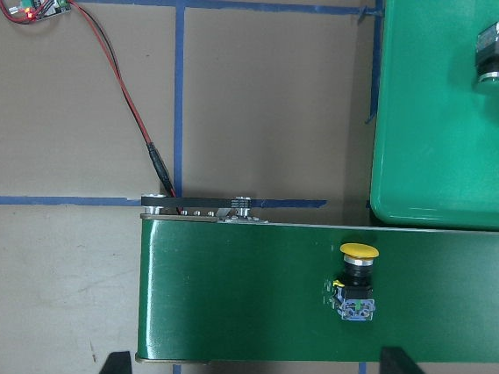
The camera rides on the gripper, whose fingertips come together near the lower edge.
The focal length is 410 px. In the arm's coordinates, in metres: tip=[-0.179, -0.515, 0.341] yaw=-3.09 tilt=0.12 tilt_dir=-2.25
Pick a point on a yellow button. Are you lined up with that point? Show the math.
Yellow button: at (357, 250)
Going straight down, the gripper lands at: (213, 261)
Gap right in the image ≈ 0.152 m
Gap up in the image ≈ 0.008 m
Image right, in the arm's axes = (cos(yaw), sin(yaw)) = (cos(-3.09), sin(-3.09)) = (-0.999, -0.052)
Image up, in the arm's axes = (-sin(yaw), cos(yaw)) = (0.052, -0.999)
Move = gap right * image right + gap up * image up = 0.152 * (-0.999, -0.052) + 0.008 * (0.052, -0.999) = (-0.151, -0.016) m
Target = tip + move = (-0.179, -0.515) + (-0.151, -0.016) = (-0.330, -0.531) m
Distance to move = sqrt((-0.151)^2 + (-0.016)^2) = 0.152 m
Lined up (within 0.02 m)? 0.152 >= 0.02, so no
